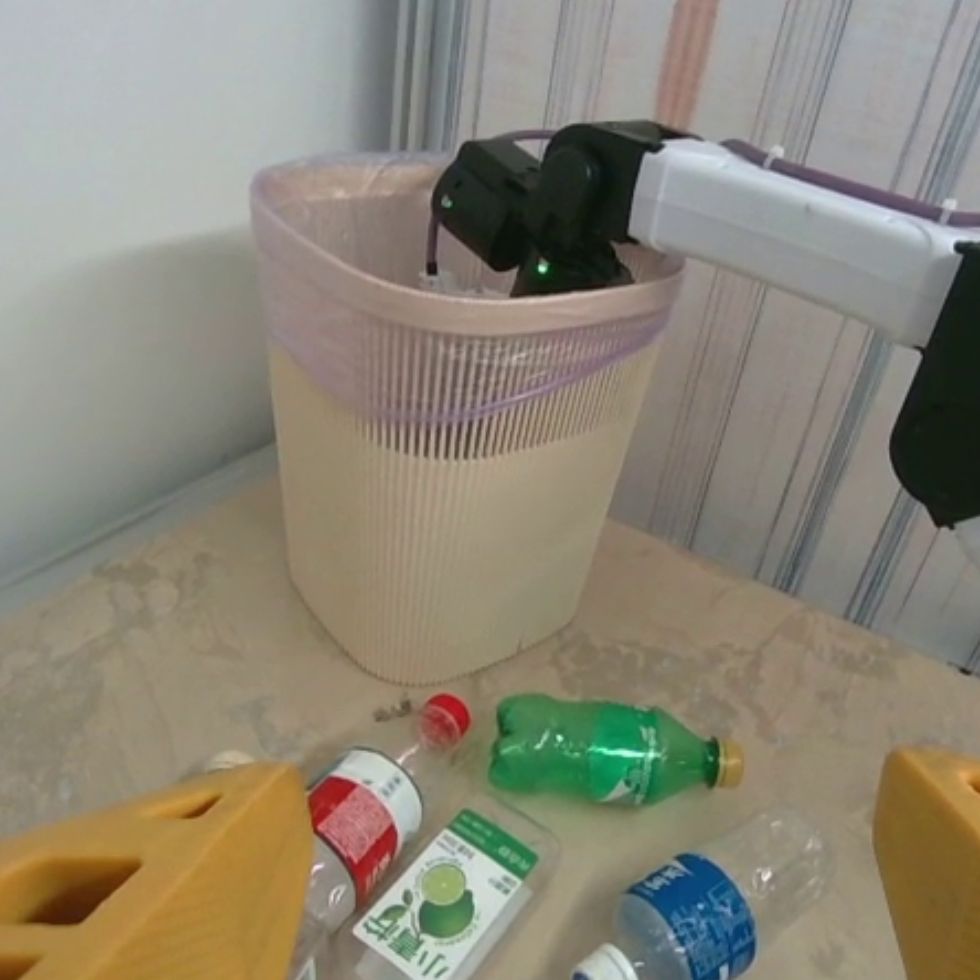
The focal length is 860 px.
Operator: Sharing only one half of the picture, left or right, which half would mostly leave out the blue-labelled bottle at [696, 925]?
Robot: left
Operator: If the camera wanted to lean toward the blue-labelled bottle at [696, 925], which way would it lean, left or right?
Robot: right
